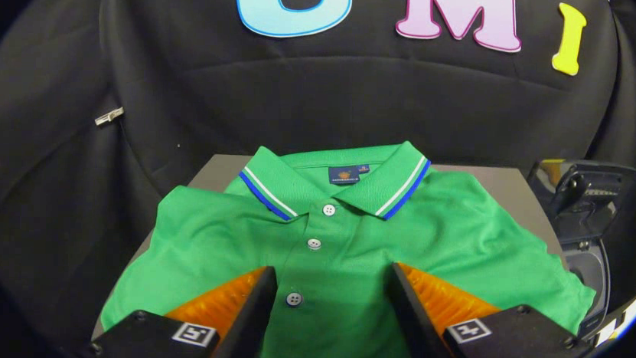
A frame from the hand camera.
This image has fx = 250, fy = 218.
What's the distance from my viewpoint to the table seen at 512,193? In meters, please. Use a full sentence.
The table seen at 512,193 appears at a camera distance of 0.198 m.
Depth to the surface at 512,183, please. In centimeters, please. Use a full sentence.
The z-distance from the camera to the surface at 512,183 is 20.9 cm.
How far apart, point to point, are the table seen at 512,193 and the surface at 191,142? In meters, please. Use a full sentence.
The table seen at 512,193 and the surface at 191,142 sit about 0.831 m from each other.
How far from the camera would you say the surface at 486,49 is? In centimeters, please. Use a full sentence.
The surface at 486,49 lies at roughly 45.3 cm from the camera.
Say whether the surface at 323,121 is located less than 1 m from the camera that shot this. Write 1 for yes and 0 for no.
1
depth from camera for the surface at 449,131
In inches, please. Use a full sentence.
The estimated depth of the surface at 449,131 from the camera is 25.6 in.
